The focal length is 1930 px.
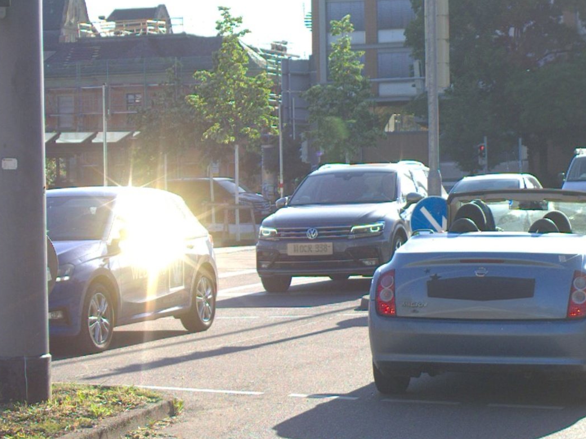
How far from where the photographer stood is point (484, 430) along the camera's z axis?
11.7 metres

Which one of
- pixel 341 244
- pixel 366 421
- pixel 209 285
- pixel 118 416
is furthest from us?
pixel 341 244

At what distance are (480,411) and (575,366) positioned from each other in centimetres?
76

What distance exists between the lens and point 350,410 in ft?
41.0

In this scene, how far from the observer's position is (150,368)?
49.5ft

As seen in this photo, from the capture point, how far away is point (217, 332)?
62.5 feet

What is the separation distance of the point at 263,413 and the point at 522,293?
1814 mm

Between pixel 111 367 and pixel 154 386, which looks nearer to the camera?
pixel 154 386

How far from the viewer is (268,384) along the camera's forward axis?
552 inches

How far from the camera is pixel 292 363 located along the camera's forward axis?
611 inches

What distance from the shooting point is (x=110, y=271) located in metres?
16.7

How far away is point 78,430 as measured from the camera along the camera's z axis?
1052 cm

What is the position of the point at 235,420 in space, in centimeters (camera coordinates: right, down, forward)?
(-36, 124, 1199)

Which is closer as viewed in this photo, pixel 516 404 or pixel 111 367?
pixel 516 404

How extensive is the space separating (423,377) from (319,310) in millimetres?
9136

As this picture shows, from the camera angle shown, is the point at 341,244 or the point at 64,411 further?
the point at 341,244

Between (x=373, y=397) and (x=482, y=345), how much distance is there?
1.33 m

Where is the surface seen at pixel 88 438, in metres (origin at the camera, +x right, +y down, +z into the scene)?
(-1.10, 1.16, 10.33)

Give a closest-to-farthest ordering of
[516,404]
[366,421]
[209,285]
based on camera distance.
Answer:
[366,421]
[516,404]
[209,285]

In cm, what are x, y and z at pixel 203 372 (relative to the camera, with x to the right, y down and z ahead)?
(-69, 116, 1478)

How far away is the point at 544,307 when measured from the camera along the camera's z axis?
12264mm

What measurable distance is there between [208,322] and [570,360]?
7981mm

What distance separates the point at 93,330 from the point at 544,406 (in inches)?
195
